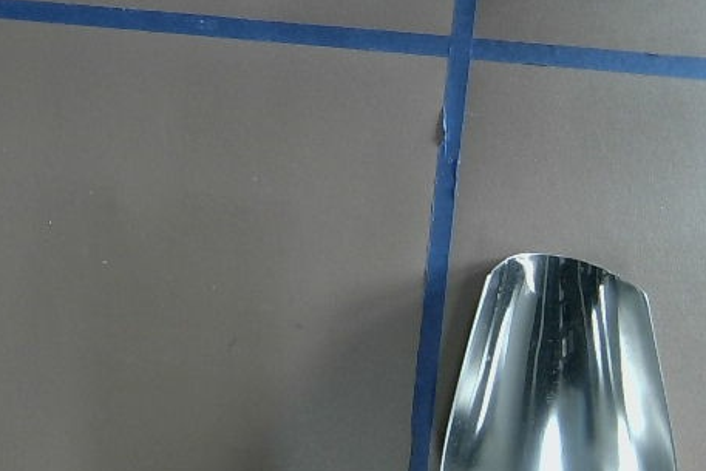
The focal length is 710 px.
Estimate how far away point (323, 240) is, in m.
0.338
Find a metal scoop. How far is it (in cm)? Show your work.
Location: (558, 442)
Endpoints: (447, 428), (669, 428)
Size in pixels = 669 - 447 = 222 px
Actual size ~ 9.6 cm
Distance = focal length * actual size / size in pixels = 710 * 9.6 / 222 = 30.7 cm
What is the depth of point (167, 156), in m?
0.341
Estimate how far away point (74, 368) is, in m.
0.344
